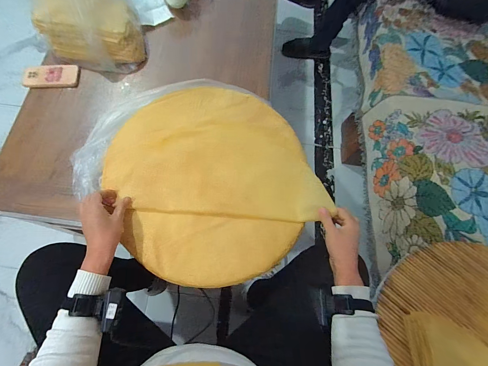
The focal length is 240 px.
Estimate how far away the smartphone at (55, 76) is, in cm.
76.5
